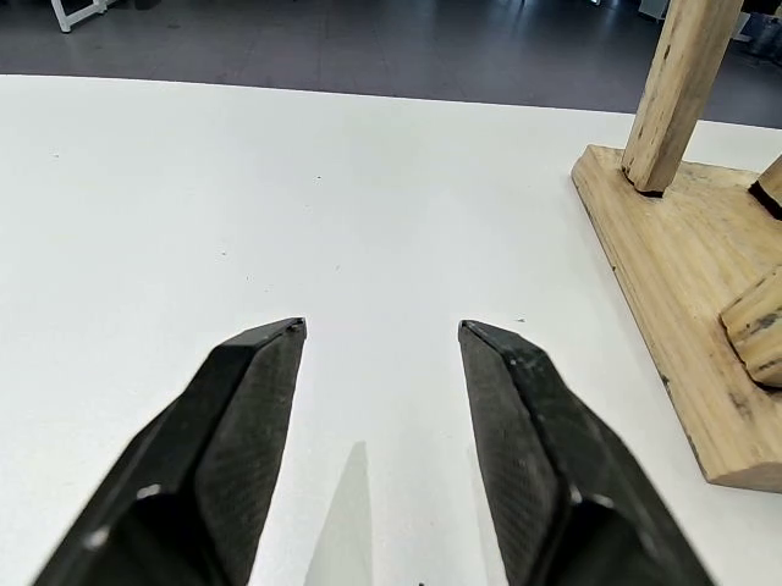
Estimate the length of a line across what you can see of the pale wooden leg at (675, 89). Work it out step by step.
Physical size ≈ 3.9 cm
Opposite edges: (647, 79), (705, 101)
Size in the image = √((705 − 647)² + (101 − 79)²) = 62 px
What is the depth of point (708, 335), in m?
0.167
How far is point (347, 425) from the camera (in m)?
0.152
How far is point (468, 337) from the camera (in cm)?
9.2
